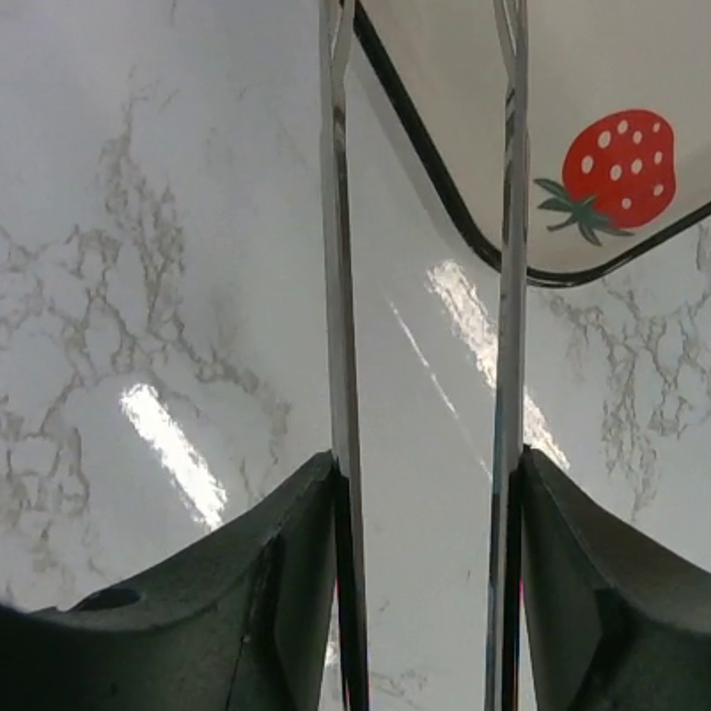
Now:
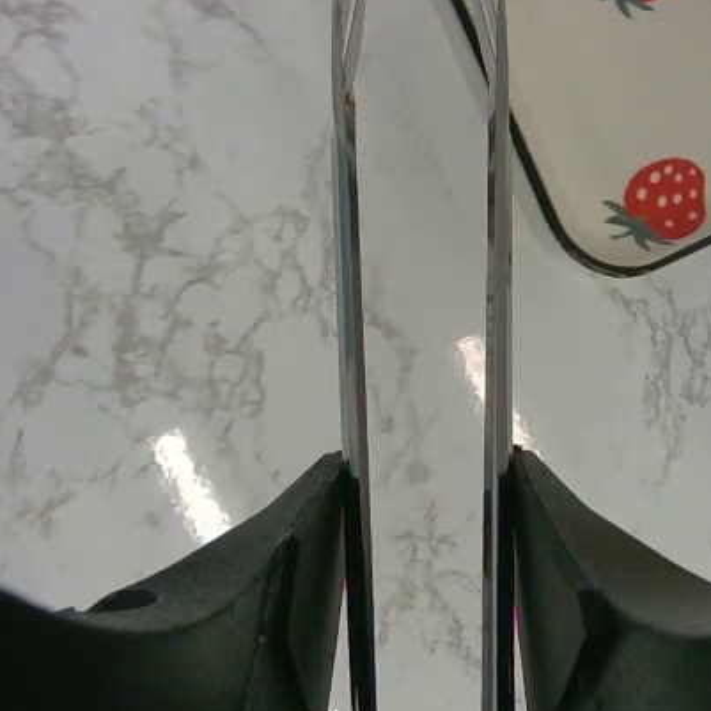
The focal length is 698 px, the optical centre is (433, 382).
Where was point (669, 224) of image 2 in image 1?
[626, 204]
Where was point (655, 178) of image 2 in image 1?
[604, 140]
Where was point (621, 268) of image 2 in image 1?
[562, 275]
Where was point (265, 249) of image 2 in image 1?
[61, 290]
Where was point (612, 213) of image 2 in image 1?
[548, 195]
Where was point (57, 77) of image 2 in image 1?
out of view
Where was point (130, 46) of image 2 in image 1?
out of view
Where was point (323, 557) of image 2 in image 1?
on the gripper
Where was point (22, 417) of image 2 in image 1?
out of view
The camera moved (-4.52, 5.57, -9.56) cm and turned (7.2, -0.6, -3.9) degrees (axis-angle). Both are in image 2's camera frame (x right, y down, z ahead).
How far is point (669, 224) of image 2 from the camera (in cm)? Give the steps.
In image 1: (626, 204)
Lens distortion: small
Without the rotation = (626, 204) rotated by (-7.2, 0.6, 3.9) degrees = (638, 308)
Shift in y = 308 - 224 = 84 px
Pixels from centre = 308 - 382 = -74 px
Depth = (focal length × move down - pixels from centre × move ahead) / shift = (698 × 5.57 - (-74) × (-9.56)) / 84 = (3887.86 - 707.44) / 84 = 3180.42 / 84 = 37.9 cm
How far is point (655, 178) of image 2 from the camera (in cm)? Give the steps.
In image 1: (604, 140)
Lens distortion: small
Without the rotation = (604, 140) rotated by (-7.2, 0.6, 3.9) degrees = (619, 246)
Shift in y = 246 - 178 = 68 px
Pixels from centre = 246 - 382 = -136 px
Depth = (focal length × move down - pixels from centre × move ahead) / shift = (698 × 5.57 - (-136) × (-9.56)) / 68 = (3887.86 - 1300.16) / 68 = 2587.7 / 68 = 38.1 cm
